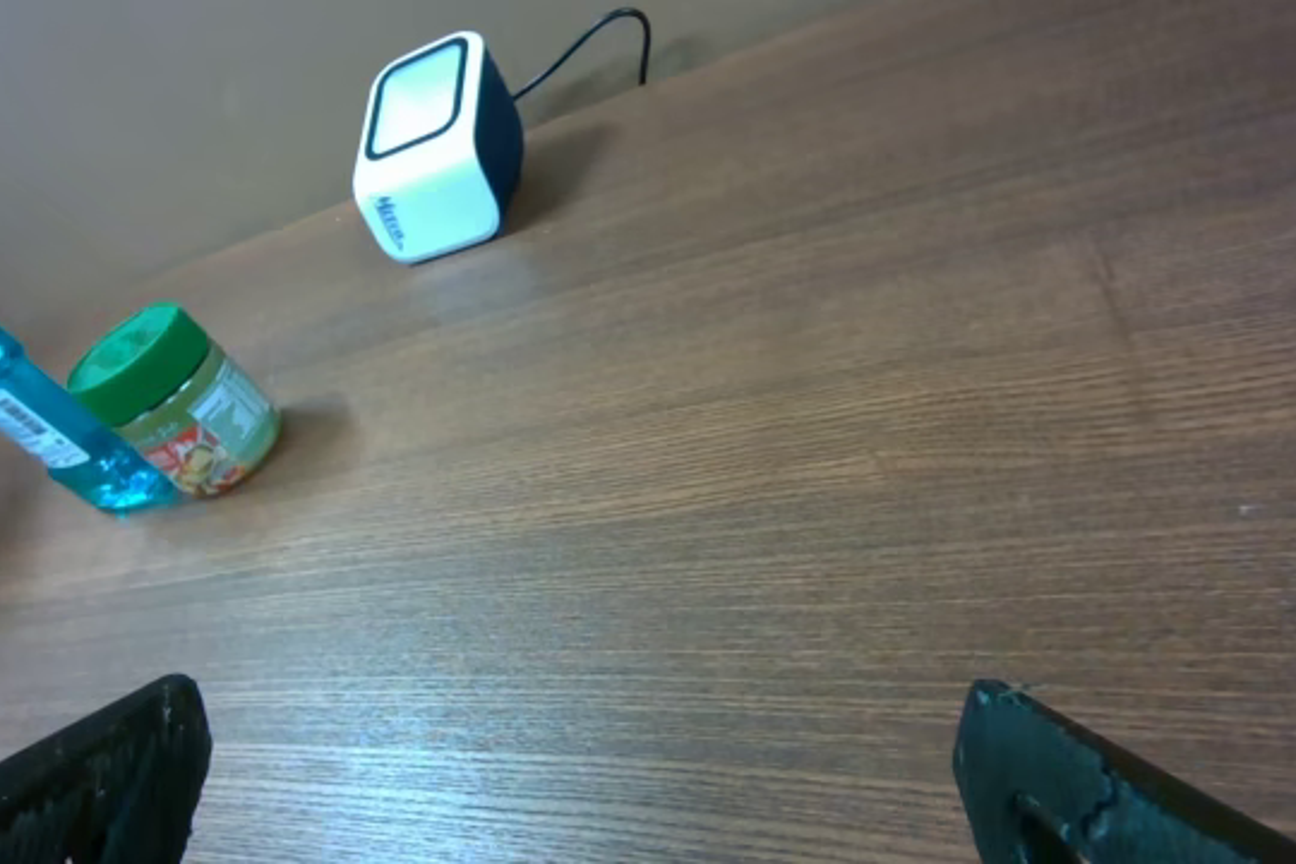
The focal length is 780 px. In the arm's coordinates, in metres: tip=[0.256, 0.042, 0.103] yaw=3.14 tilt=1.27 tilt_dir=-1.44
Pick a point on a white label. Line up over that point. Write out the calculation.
White label: at (1, 409)
Where the gripper would land: below the image
Error right in the image ≈ -0.339 m
Error up in the image ≈ 0.244 m
Image right, in the arm's axes = (cos(yaw), sin(yaw)) = (cos(3.14), sin(3.14)) = (-1.000, 0.002)
Image up, in the arm's axes = (-sin(yaw), cos(yaw)) = (-0.002, -1.000)
Move = error right * image right + error up * image up = -0.339 * (-1.000, 0.002) + 0.244 * (-0.002, -1.000) = (0.339, -0.245) m
New position = tip + move = (0.256, 0.042) + (0.339, -0.245) = (0.595, -0.203) m
Length of the move = sqrt(0.339^2 + (-0.245)^2) = 0.418 m
Lined up already (within 0.02 m)? 0.418 >= 0.02, so no
